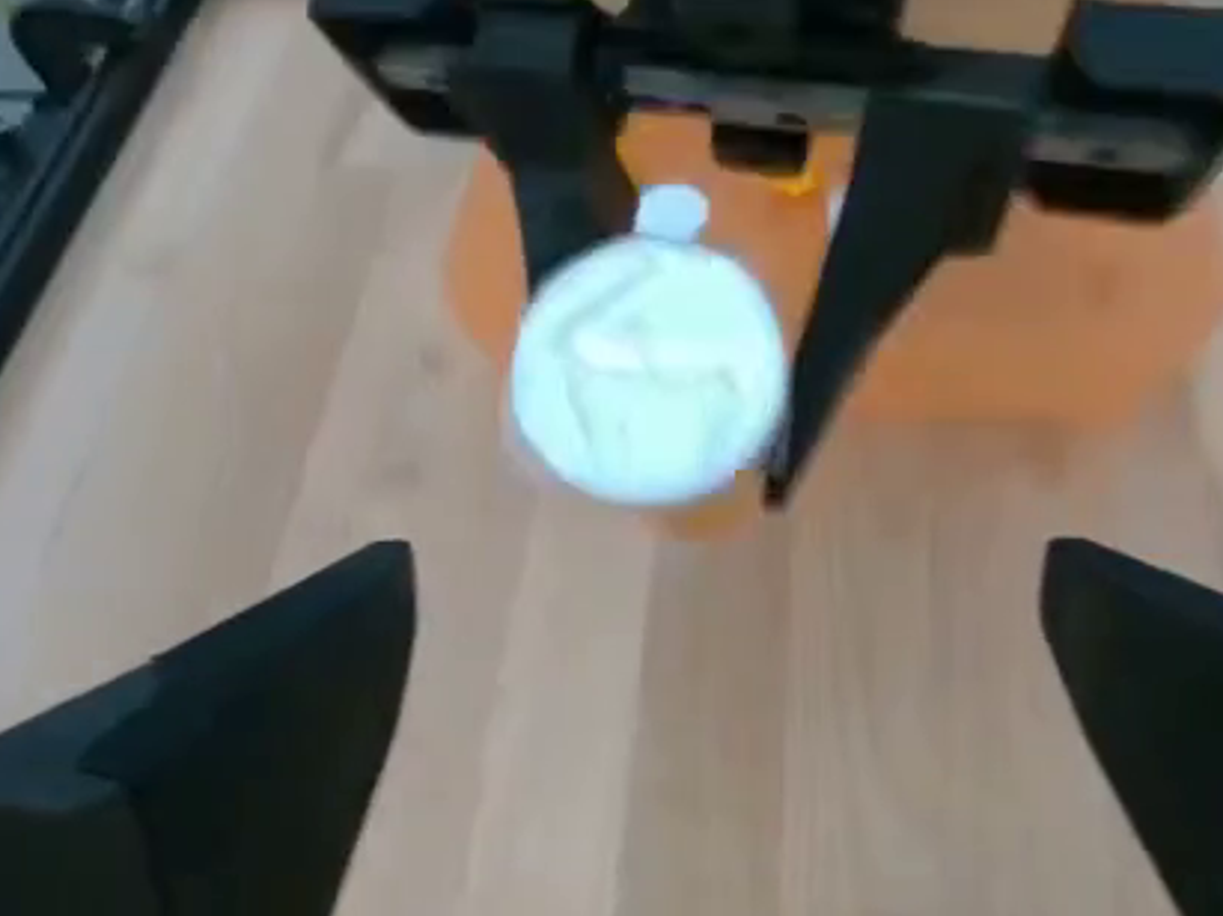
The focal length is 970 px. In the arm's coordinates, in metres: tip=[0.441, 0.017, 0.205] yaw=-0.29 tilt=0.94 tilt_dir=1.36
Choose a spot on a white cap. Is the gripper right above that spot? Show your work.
White cap: pixel (650, 349)
Going straight down, the gripper lands at: (764, 876)
Gap right in the picture ~ -0.013 m
Gap up in the picture ~ 0.049 m
Picture right, in the arm's axes = (cos(yaw), sin(yaw)) = (cos(-0.29), sin(-0.29)) = (0.958, -0.286)
Picture up, in the arm's axes = (-sin(yaw), cos(yaw)) = (0.286, 0.958)
Move = gap right * picture right + gap up * picture up = -0.013 * (0.958, -0.286) + 0.049 * (0.286, 0.958) = (0.002, 0.051) m
New position = tip + move = (0.441, 0.017) + (0.002, 0.051) = (0.443, 0.068) m
Length of the move = sqrt(0.002**2 + 0.051**2) = 0.051 m
Lined up (within 0.02 m)? 0.051 >= 0.02, so no
